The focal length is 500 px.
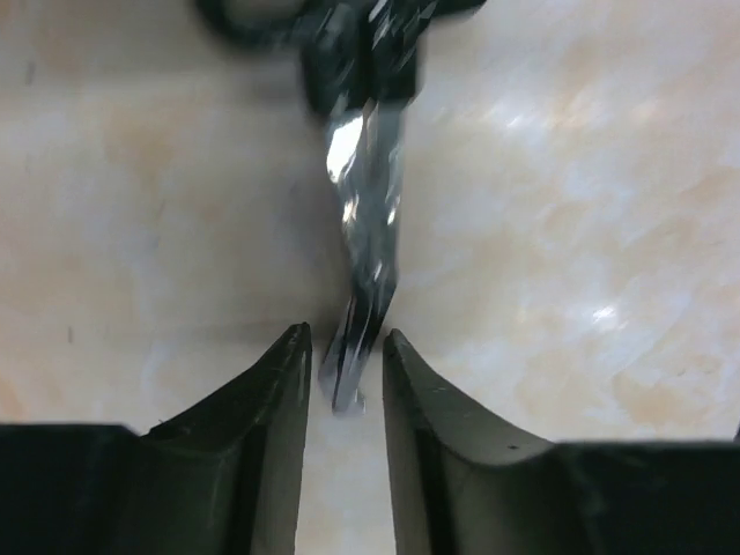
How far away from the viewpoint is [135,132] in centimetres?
13.0

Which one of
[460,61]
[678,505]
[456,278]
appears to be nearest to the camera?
[678,505]

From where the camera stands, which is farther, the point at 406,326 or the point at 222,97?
the point at 406,326

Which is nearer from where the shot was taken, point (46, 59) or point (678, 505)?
point (678, 505)

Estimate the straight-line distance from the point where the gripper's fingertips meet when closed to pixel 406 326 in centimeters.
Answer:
2.0

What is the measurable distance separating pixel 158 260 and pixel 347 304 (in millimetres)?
57

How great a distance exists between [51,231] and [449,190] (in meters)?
0.116

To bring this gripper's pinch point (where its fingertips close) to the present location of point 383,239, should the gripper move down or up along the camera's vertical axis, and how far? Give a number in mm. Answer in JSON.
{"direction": "up", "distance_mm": 29}

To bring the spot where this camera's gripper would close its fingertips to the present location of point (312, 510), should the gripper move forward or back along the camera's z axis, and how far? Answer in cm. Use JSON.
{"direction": "forward", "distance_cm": 3.3}

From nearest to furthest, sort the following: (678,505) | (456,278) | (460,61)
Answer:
(678,505)
(460,61)
(456,278)

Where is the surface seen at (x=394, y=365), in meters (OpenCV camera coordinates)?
(0.005, 0.019, 0.111)

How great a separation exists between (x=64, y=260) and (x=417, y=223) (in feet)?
0.349

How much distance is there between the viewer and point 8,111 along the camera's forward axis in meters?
0.129

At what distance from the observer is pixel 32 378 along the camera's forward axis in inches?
6.43

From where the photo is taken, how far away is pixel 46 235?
0.143 m

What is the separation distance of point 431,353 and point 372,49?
8.6 cm

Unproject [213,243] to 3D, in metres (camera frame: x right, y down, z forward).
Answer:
(-0.045, -0.010, 0.142)

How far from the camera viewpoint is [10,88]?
12.6 centimetres

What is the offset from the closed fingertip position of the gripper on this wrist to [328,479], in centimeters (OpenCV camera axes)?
(-0.6, 5.2, 2.6)

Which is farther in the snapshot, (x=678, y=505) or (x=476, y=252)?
(x=476, y=252)

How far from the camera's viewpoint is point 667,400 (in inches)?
6.15

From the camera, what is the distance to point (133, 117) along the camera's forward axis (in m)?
0.128

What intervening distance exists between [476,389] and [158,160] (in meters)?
0.115

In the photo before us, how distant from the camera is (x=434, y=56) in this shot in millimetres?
120

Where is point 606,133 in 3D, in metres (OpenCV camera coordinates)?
(0.058, -0.036, 0.126)

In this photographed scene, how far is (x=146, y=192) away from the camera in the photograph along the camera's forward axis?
13.6 cm

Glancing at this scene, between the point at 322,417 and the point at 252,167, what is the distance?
84mm
